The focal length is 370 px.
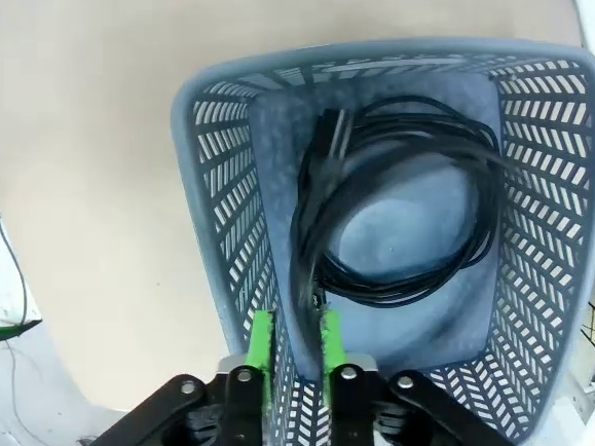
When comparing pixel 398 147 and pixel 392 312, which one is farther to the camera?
pixel 392 312

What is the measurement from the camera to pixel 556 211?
0.204 meters

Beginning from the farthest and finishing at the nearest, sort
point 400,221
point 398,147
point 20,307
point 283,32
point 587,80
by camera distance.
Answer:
1. point 20,307
2. point 400,221
3. point 398,147
4. point 283,32
5. point 587,80

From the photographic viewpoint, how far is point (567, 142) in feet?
0.591

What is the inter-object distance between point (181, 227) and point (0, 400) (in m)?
2.774

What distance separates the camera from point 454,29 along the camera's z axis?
0.243m

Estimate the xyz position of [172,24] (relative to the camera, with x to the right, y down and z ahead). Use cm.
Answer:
(-9.8, -15.7, 25.2)

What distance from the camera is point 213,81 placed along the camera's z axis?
0.151 meters

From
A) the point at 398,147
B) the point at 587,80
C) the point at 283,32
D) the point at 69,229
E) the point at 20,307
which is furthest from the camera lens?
the point at 20,307

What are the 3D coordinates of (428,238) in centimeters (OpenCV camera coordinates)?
(11.1, 1.3, 30.2)

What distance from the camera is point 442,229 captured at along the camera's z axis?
0.977ft

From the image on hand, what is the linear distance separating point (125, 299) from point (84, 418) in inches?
81.61

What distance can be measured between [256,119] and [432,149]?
0.443ft

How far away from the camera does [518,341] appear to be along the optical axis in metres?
0.271

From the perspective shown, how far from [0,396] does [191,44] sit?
2.827 m

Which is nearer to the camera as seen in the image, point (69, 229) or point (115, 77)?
point (115, 77)

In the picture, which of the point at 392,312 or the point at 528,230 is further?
the point at 392,312

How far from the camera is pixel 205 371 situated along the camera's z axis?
369 mm

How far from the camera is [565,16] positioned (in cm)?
22.6

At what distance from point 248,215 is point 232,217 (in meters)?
0.036

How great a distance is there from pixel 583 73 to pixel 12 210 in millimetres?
491

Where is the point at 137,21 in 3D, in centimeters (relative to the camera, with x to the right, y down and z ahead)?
(-13.0, -16.4, 25.0)

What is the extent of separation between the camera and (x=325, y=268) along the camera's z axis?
0.305m
